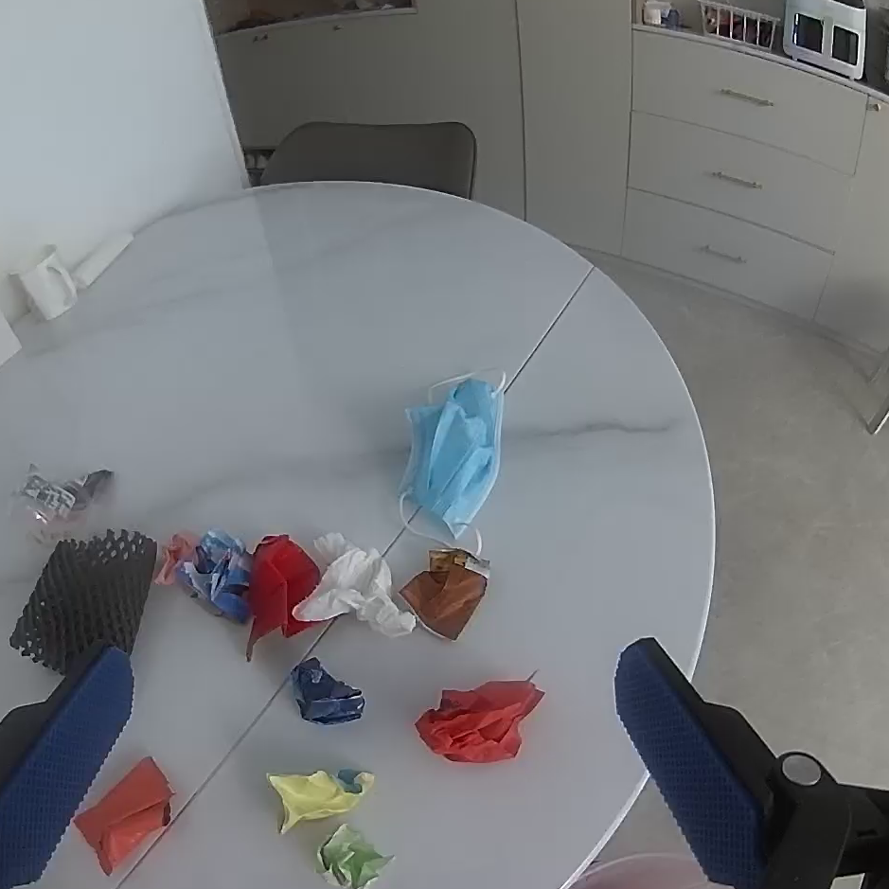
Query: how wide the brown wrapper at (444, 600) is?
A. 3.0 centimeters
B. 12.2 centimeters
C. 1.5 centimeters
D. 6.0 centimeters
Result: D
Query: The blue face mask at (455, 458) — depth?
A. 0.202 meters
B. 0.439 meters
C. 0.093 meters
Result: B
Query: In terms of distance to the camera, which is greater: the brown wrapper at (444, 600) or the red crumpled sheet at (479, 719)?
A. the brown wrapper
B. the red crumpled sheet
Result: A
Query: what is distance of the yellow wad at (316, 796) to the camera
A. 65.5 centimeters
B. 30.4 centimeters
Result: B
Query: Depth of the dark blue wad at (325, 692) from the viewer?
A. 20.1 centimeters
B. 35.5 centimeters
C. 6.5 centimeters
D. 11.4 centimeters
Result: B
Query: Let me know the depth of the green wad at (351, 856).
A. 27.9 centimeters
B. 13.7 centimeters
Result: A
